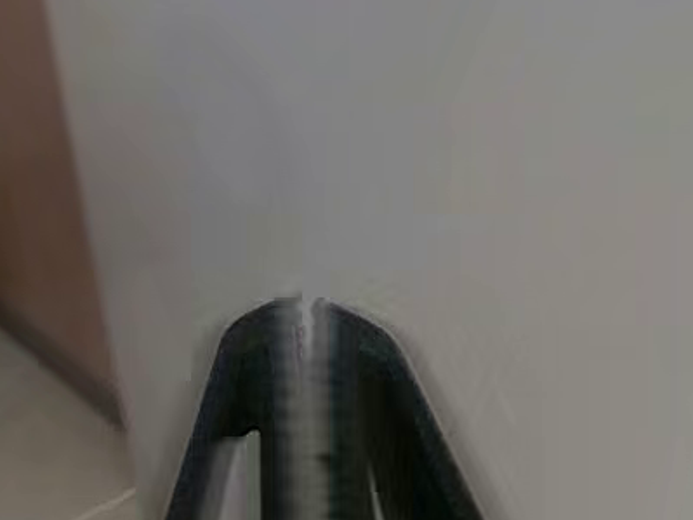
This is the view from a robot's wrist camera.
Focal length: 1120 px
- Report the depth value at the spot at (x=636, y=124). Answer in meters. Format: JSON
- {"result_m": 0.441}
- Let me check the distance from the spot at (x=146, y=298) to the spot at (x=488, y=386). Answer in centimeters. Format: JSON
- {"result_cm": 29.2}
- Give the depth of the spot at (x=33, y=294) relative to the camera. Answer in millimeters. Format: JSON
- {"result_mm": 1098}
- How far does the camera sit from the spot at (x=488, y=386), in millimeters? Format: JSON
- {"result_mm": 604}
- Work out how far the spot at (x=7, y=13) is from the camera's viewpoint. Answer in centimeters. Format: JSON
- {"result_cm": 80.8}
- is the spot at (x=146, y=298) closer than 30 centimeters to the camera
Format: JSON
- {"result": false}
